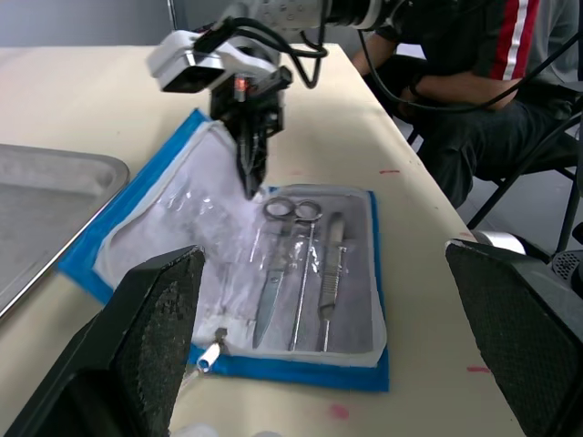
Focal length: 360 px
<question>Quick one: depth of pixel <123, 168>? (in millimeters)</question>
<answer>292</answer>
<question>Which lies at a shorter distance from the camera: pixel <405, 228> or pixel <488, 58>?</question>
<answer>pixel <405, 228></answer>
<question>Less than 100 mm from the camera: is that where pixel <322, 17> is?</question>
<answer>No.</answer>
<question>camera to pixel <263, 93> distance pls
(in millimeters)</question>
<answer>256</answer>
